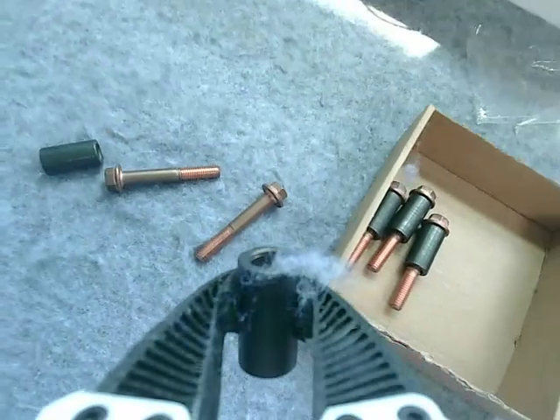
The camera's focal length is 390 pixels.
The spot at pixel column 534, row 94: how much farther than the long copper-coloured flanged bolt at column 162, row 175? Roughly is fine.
Approximately 9 cm
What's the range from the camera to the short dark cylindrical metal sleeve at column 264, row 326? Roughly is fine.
Approximately 11 cm
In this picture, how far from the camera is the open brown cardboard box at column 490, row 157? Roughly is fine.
Approximately 28 cm
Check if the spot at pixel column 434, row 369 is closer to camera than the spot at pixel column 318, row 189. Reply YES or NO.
YES
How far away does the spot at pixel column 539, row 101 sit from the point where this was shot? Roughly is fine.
Approximately 35 cm
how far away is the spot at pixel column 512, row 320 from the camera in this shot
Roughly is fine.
Approximately 29 cm
